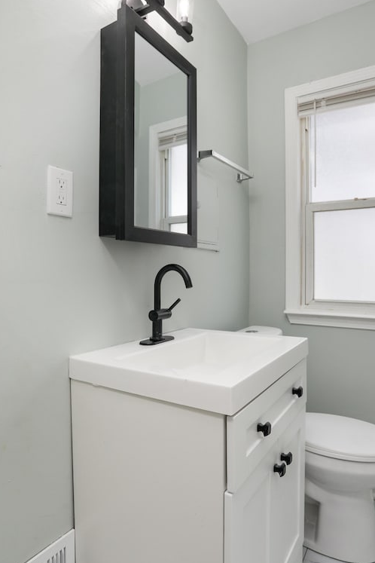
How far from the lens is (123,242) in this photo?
1.21m

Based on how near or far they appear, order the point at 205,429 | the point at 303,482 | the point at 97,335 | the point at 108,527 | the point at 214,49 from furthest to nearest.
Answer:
the point at 214,49, the point at 303,482, the point at 97,335, the point at 108,527, the point at 205,429

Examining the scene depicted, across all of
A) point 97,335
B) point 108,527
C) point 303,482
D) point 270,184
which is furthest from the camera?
point 270,184

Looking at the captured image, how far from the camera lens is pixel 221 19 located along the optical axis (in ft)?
6.32

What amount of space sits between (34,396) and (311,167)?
1.86 metres

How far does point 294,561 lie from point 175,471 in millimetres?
750

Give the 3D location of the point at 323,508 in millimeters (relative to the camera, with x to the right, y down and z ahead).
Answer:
(548, 917, 1493)

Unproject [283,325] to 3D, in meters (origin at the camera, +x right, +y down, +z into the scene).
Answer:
(0.55, 0.25, 2.13)

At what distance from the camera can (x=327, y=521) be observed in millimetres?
1479

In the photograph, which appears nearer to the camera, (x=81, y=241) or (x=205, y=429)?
(x=205, y=429)

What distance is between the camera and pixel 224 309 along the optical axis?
193 cm

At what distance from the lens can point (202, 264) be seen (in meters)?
1.72

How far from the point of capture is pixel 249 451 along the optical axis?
0.82 meters

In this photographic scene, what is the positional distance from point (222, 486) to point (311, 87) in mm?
2048

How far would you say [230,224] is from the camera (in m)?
1.98

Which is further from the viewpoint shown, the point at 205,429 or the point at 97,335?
the point at 97,335

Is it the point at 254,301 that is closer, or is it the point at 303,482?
the point at 303,482

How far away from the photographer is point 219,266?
1.88 meters

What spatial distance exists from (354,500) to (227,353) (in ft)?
2.52

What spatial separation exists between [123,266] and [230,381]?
60 cm

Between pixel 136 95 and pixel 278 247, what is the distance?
1290 mm

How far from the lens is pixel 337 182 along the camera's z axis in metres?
2.04

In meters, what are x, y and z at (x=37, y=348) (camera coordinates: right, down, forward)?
(-0.38, 0.17, 0.92)
